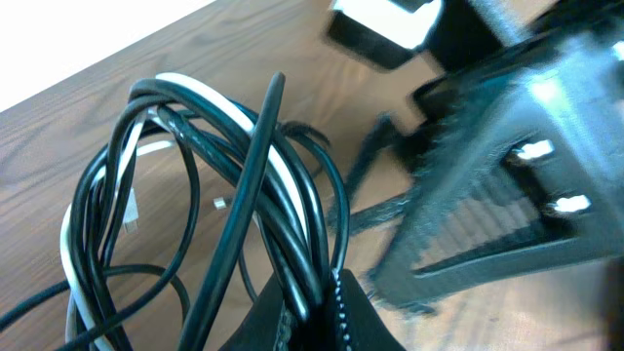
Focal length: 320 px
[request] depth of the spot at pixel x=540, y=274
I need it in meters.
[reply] roughly 0.341 m
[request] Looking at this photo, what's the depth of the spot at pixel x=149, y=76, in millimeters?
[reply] roughly 471 mm
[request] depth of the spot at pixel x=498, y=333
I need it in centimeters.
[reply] roughly 30.1 cm
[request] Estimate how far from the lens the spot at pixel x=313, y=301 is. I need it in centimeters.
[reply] roughly 8.3 cm
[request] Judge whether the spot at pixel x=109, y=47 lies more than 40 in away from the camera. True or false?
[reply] false
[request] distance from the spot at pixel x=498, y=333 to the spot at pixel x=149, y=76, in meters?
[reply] roughly 0.547 m
